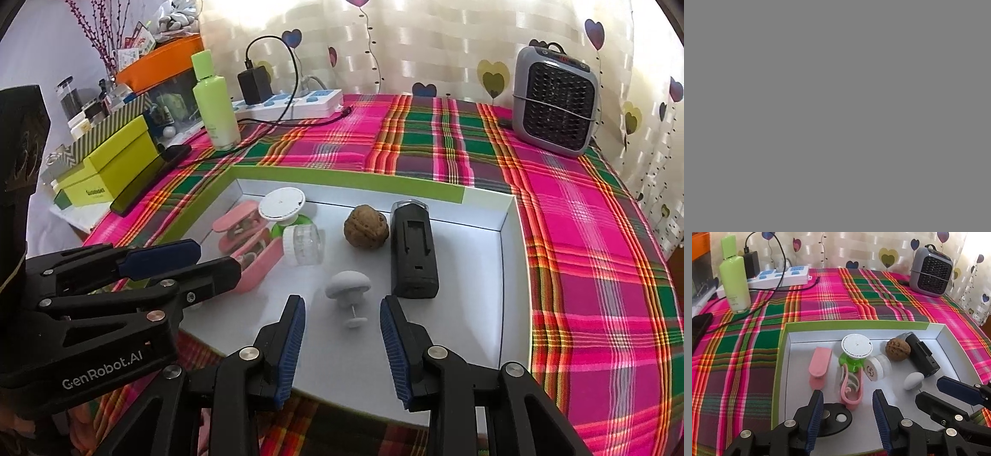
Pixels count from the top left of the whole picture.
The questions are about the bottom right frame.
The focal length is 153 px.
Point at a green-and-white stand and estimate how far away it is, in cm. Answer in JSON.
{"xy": [856, 348], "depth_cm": 15.8}
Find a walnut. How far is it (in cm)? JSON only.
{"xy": [897, 348], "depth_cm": 17.6}
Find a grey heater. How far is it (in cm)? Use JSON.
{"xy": [931, 271], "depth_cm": 30.1}
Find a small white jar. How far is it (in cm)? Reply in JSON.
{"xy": [876, 369], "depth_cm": 15.2}
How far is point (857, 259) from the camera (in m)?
0.421
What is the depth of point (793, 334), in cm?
18.2
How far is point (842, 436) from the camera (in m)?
0.129
